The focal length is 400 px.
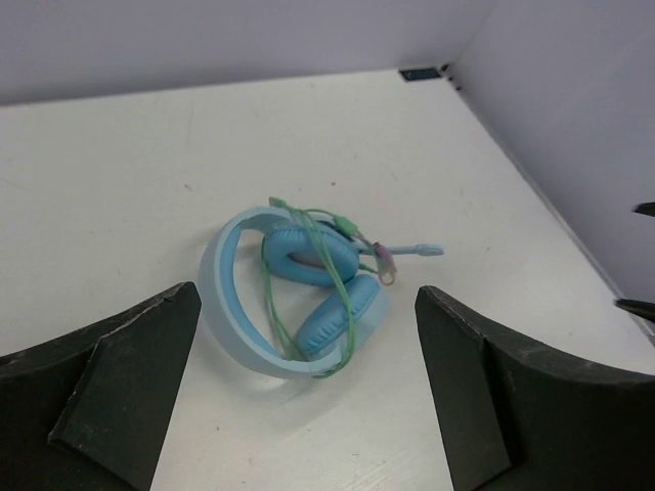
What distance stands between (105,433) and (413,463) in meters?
0.434

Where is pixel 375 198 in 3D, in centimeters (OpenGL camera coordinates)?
(8.5, 7.8, -62.2)

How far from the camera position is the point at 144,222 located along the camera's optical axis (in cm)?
48.5

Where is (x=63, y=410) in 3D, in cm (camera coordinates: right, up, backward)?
(-4.9, -3.1, -7.6)

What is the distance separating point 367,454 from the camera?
43.4 cm

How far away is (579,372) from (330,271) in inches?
14.02

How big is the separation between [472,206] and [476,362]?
0.638 metres

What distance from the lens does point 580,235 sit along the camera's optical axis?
2.494ft

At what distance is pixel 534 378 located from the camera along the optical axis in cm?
7.0

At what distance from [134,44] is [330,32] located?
0.298 meters

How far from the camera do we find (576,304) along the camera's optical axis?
64.6 centimetres

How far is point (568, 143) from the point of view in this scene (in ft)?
2.403

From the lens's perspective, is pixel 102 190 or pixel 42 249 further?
pixel 102 190

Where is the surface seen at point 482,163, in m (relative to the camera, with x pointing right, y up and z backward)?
(0.306, 0.162, -0.753)

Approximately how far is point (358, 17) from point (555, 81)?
379 millimetres

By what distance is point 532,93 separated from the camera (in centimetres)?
75.9

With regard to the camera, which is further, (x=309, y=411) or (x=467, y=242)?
(x=467, y=242)

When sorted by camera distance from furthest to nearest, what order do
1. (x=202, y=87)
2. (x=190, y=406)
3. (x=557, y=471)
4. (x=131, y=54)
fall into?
1. (x=202, y=87)
2. (x=131, y=54)
3. (x=190, y=406)
4. (x=557, y=471)

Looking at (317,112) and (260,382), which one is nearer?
(260,382)

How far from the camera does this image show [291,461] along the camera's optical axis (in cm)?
40.7

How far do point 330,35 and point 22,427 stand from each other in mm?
693

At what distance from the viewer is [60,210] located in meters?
0.460

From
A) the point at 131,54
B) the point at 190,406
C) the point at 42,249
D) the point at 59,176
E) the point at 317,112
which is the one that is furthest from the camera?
the point at 317,112
